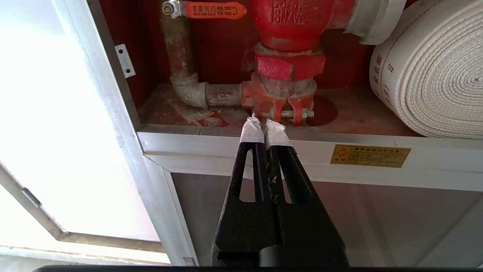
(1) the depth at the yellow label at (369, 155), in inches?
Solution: 12.6
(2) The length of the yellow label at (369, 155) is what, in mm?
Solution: 93
